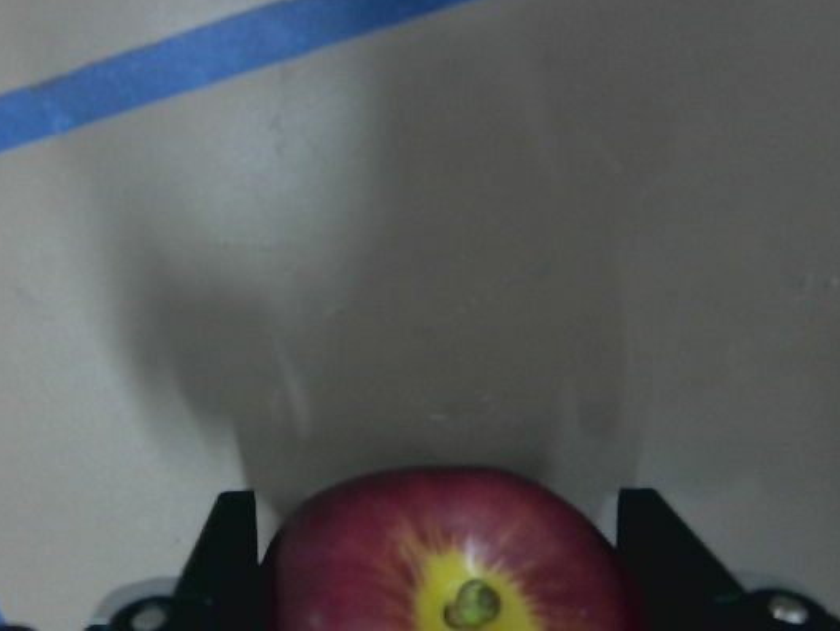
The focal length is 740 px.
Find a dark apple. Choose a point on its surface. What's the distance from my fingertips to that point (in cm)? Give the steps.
Where the fingertips would meet: pixel (434, 516), depth ~ 16.0 cm
Dark apple: pixel (431, 547), depth ~ 13.2 cm
Forward = object depth - fingertip depth = 13.2 - 16.0 = -2.8 cm
Right of the fingertips ~ -0.3 cm
Down from the fingertips ~ -0.4 cm
Distance = sqrt(forward**2 + right**2 + down**2) = sqrt((-2.8)**2 + (-0.3)**2 + (-0.4)**2) = 2.8 cm
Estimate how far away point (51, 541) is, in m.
0.169
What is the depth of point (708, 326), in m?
0.143
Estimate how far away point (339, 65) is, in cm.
13.1
